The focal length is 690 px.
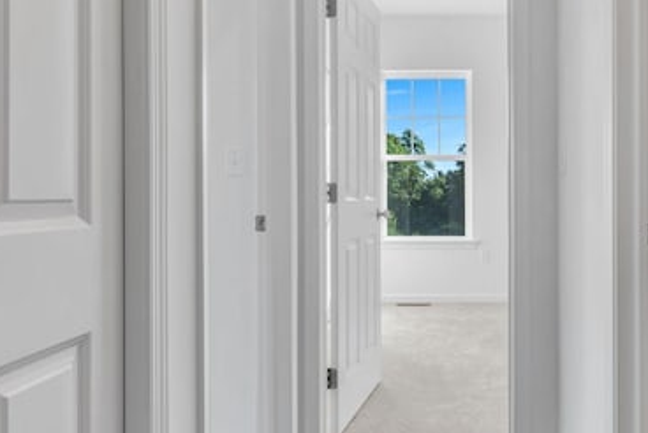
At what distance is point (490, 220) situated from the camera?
6.27 meters

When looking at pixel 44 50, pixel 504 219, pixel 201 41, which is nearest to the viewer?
pixel 44 50

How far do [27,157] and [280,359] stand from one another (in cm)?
164

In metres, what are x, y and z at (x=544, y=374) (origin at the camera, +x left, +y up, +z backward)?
(-0.86, -0.61, -2.64)

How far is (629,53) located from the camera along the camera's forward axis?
1750 mm

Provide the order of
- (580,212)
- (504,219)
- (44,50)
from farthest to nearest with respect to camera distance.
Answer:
1. (504,219)
2. (580,212)
3. (44,50)

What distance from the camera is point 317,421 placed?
9.09 feet

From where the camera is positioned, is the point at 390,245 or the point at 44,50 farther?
the point at 390,245

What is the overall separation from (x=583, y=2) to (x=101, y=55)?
1.55 meters

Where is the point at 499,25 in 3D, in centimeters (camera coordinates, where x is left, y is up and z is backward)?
(-159, 173, -610)

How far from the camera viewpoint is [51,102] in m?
1.14

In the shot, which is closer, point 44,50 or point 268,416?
point 44,50

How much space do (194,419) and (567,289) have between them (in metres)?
1.45

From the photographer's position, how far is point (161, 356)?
141 centimetres

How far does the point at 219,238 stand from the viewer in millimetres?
2678

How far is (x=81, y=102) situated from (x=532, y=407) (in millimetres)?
2101

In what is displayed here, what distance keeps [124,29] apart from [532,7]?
177cm

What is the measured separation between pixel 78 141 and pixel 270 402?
1602 millimetres

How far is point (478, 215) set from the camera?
6.28 m

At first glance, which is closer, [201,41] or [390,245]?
[201,41]

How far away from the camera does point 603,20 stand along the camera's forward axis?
188 cm

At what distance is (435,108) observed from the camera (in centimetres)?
634

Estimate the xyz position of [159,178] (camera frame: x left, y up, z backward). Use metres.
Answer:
(0.31, 0.07, -1.39)
